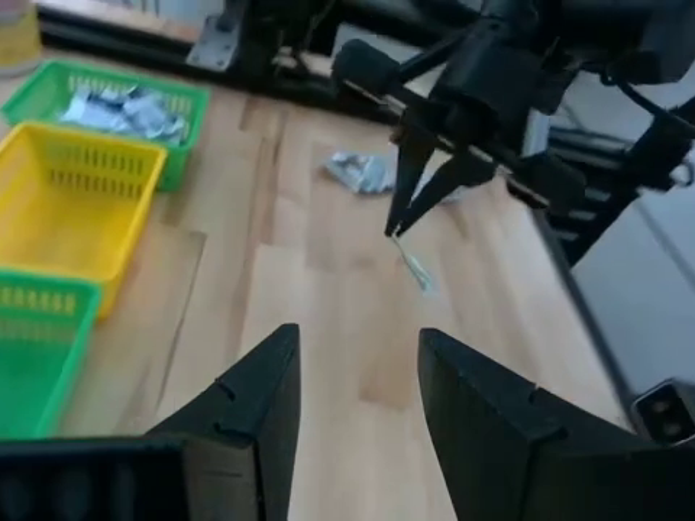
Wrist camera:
Input: Must the end effector translate rightward to align with the yellow bin @ (47, 212)? (Y/N)
Output: N.
Input: Along the line the hand is pointing, how far ahead of the fingertips does the yellow bin @ (47, 212) lie? A rough figure will do.
Output: The gripper's remaining advance to be level with the yellow bin @ (47, 212) is 28 centimeters.
